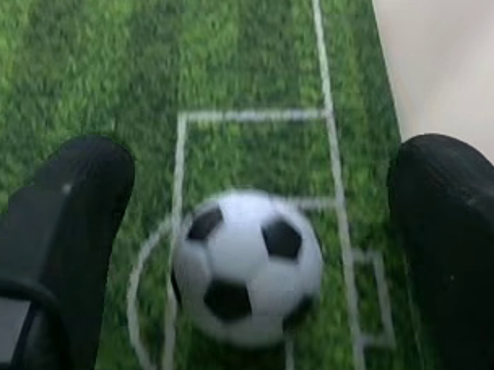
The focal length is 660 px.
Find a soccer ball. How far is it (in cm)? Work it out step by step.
Location: (246, 252)
Edges: (228, 341), (265, 193)
Span in the image = √((265 - 228)² + (341 - 193)²) = 153 px
True span ≈ 2.2 cm
Depth = focal length × true span / span in the image = 660 × 2.2 / 153 = 9.5 cm
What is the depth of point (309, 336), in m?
0.10
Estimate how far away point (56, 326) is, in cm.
6.8
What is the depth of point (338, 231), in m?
0.11
